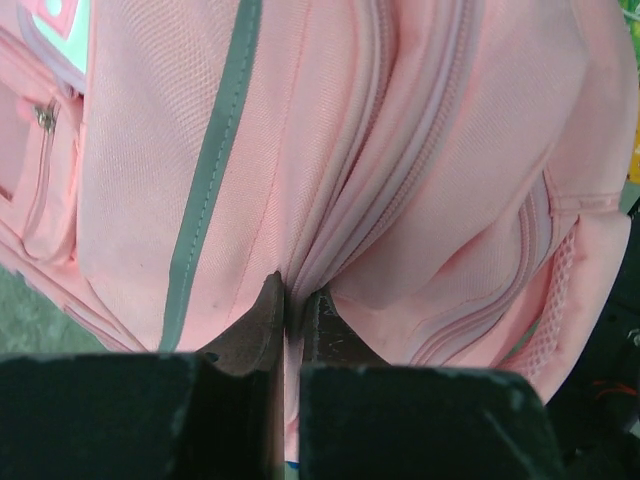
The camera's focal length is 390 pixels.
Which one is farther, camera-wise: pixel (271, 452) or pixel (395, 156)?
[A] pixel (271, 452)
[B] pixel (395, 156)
B
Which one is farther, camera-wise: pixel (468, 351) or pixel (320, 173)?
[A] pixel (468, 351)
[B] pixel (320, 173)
A
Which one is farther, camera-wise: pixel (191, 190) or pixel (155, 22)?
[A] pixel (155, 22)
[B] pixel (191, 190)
B
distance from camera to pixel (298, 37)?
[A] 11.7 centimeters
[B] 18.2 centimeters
A
